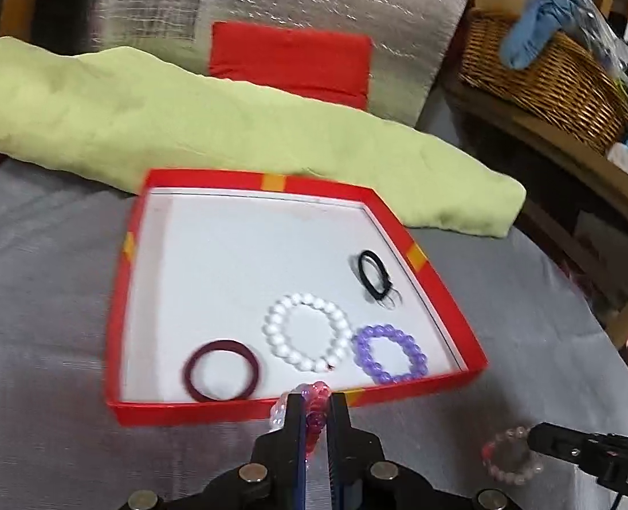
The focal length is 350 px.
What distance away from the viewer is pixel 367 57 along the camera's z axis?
2.767 feet

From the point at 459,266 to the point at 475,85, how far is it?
569 mm

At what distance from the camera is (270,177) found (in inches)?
15.34

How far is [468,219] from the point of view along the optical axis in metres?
0.494

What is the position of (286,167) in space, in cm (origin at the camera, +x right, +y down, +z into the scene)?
(-3.1, -10.2, 39.6)

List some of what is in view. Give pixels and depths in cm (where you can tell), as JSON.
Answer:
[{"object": "pale pink bracelet", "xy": [510, 453]}, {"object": "red tray", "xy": [114, 344], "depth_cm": 18.5}]

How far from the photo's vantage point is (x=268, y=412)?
190 mm

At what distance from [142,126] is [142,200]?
0.082m

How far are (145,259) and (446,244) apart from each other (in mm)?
378

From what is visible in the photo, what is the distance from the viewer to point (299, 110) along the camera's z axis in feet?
1.473

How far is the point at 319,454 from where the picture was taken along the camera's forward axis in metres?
0.184

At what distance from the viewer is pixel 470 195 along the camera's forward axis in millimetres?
484

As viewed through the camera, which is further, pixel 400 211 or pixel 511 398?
pixel 400 211

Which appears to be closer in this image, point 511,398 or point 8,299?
point 8,299

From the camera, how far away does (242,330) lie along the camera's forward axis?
0.242m

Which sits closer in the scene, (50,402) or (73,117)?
(50,402)

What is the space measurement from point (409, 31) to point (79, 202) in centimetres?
92.6

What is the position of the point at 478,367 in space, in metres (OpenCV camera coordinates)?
(0.127, 0.082, 0.237)
